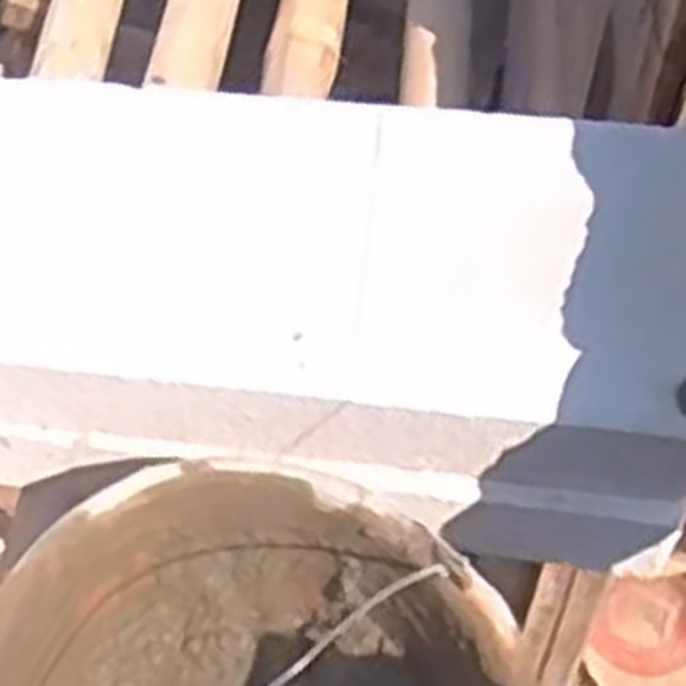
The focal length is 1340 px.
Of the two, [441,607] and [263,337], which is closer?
[441,607]

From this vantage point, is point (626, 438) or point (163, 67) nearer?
point (626, 438)

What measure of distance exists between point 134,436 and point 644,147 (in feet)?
1.063

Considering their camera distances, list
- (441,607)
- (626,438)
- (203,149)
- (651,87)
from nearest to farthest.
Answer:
(441,607) < (626,438) < (203,149) < (651,87)

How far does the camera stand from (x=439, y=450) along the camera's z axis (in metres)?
0.722

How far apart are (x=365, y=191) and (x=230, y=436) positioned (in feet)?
0.510

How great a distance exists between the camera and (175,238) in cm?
73.3

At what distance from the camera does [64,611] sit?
64.8cm

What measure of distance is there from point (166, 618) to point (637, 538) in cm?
26.0

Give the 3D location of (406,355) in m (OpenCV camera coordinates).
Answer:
(0.032, 0.006, 0.696)

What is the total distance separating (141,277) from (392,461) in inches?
6.60

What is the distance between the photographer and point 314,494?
0.642m

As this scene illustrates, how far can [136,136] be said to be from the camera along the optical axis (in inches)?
30.25

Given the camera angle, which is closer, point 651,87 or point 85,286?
point 85,286

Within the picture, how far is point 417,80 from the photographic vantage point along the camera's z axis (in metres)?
0.981

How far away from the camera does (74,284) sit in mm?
714

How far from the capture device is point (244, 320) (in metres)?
0.708

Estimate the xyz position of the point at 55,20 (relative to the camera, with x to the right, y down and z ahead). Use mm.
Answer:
(-223, -251, 1007)

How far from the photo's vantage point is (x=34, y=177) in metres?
0.753

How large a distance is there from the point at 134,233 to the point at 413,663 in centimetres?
26.9

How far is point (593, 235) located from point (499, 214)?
0.164 ft

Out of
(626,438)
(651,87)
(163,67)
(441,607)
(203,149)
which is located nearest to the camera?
(441,607)

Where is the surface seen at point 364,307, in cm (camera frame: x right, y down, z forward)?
(1.0, -1.9, 71.2)
